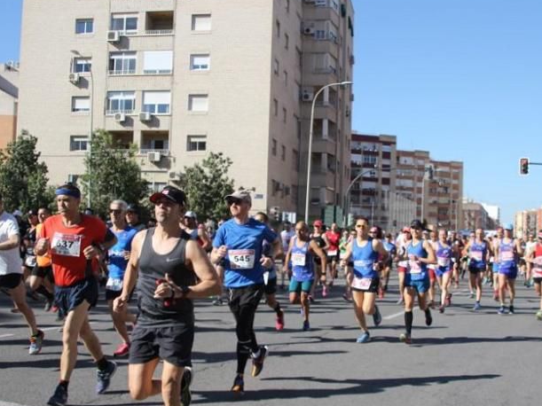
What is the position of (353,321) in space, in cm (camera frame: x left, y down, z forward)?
(-160, 230, 1335)

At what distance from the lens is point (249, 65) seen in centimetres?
4745

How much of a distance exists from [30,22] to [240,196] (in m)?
48.8

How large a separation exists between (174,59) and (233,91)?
474 cm

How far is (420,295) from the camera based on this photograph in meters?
12.4

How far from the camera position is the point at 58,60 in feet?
165

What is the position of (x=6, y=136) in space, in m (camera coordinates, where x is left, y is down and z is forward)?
(25.53, -6.36, 68.54)

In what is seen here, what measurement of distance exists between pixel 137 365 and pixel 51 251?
89.1 inches

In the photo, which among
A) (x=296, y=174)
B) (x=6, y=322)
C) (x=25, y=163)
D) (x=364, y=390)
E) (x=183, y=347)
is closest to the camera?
(x=183, y=347)

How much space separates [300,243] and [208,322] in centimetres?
244

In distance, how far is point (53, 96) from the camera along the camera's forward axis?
164ft

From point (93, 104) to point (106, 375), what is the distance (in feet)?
147

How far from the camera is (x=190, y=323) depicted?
4.86 meters

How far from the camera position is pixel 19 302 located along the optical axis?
8565 mm

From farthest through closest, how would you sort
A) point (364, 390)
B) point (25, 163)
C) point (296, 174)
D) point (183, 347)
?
point (296, 174) → point (25, 163) → point (364, 390) → point (183, 347)

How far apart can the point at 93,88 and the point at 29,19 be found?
870cm

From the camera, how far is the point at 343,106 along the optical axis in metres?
64.4

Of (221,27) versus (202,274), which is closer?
(202,274)

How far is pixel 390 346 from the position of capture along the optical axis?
1023 centimetres

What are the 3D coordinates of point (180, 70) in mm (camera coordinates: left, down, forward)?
(6173, -9068, 48178)

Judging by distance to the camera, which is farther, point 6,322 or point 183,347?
point 6,322

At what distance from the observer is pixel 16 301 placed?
8.61m
